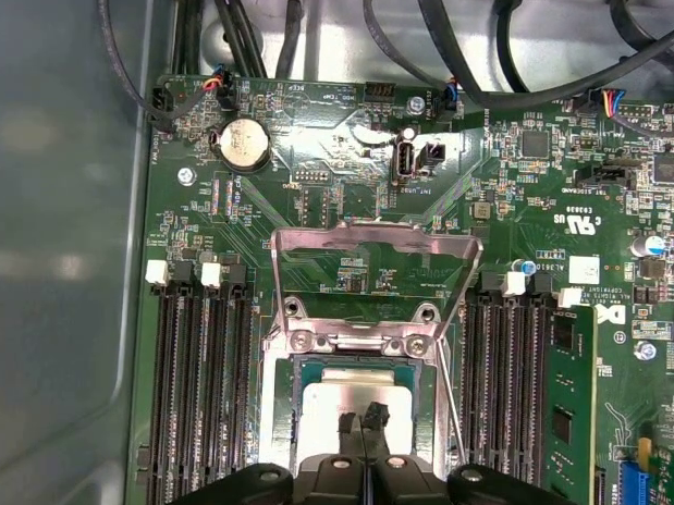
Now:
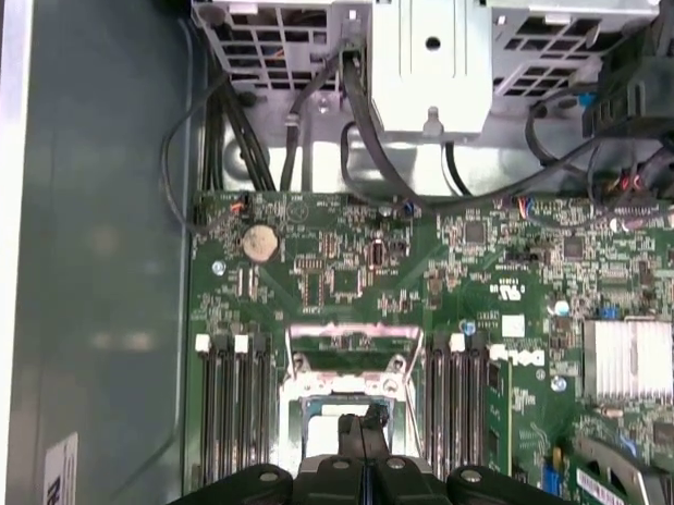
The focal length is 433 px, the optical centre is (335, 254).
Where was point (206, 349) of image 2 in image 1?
[161, 281]
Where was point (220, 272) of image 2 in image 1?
[188, 183]
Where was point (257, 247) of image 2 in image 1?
[240, 148]
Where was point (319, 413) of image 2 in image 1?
[318, 378]
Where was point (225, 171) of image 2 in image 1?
[204, 58]
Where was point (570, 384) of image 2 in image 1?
[660, 352]
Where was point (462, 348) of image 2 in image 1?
[521, 291]
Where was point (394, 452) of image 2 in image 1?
[415, 439]
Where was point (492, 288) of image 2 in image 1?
[557, 219]
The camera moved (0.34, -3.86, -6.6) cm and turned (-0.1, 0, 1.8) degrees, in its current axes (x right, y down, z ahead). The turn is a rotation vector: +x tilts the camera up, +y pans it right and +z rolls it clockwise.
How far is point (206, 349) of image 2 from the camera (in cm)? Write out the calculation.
In image 1: (161, 281)
Lens distortion: small
Without the rotation = (161, 281) rotated by (0.1, 0, -1.8) degrees = (162, 286)
Shift in y = 286 - 349 = -63 px
Pixels from centre = 286 - 254 = 32 px
Depth = (focal length · move down - pixels from centre · move ahead) / shift = (433 · (-3.86) - 32 · (-6.6)) / (-63) = (-1671.38 - (-211.2)) / (-63) = -1460.18 / (-63) = 23.2 cm
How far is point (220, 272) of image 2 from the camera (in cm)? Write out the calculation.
In image 1: (188, 183)
Lens distortion: small
Without the rotation = (188, 183) rotated by (0.1, 0, -1.8) degrees = (186, 187)
Shift in y = 187 - 272 = -85 px
Pixels from centre = 187 - 254 = -67 px
Depth = (focal length · move down - pixels from centre · move ahead) / shift = (433 · (-3.86) - (-67) · (-6.6)) / (-85) = (-1671.38 - 442.2) / (-85) = -2113.58 / (-85) = 24.9 cm
